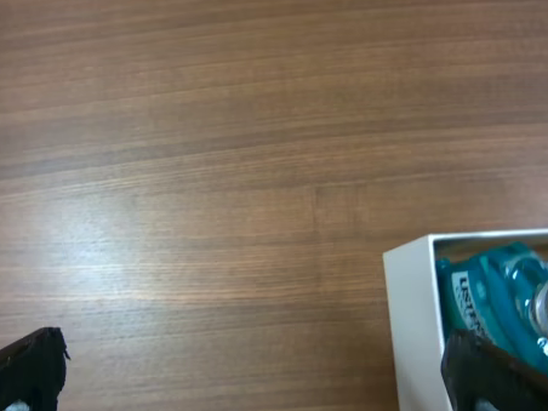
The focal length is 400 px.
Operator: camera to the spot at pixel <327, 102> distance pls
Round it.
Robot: 38 centimeters
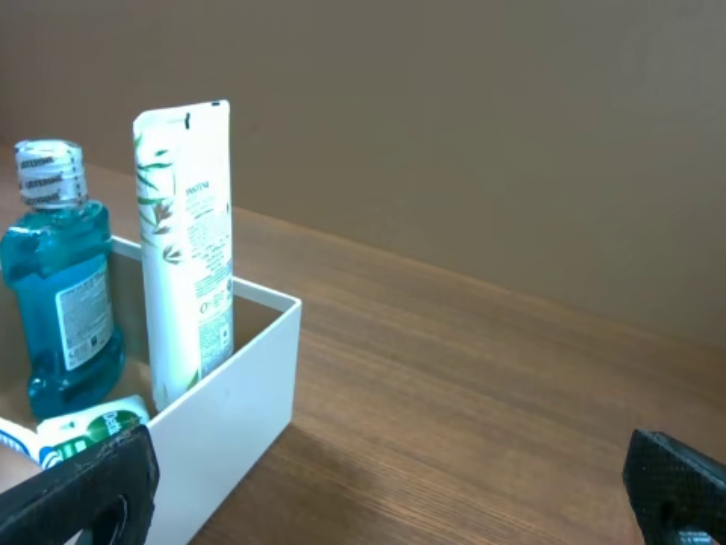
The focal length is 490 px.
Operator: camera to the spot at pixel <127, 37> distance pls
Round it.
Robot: 70 centimeters
